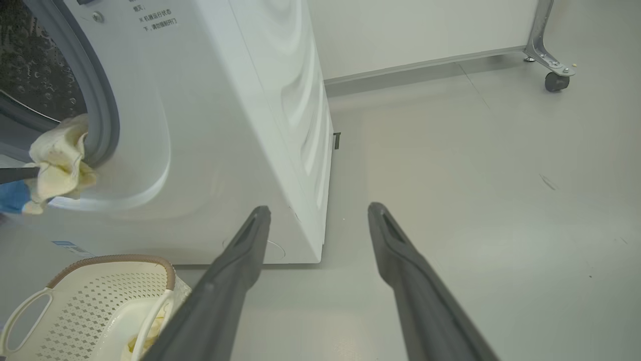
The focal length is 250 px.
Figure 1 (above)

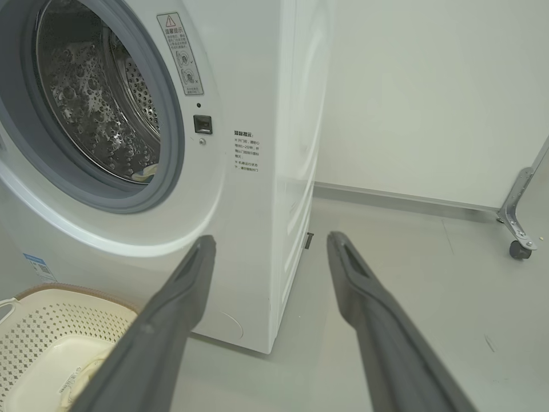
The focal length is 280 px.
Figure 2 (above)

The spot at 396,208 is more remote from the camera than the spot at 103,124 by 17.1 in.
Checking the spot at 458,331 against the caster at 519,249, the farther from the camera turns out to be the caster at 519,249.
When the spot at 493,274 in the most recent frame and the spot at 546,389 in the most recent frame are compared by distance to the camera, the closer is the spot at 546,389 in the most recent frame.
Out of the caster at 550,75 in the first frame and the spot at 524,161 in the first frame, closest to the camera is the spot at 524,161 in the first frame.
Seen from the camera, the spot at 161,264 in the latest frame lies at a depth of 18.6 in.
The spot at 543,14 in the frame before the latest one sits 26.8 in from the camera.
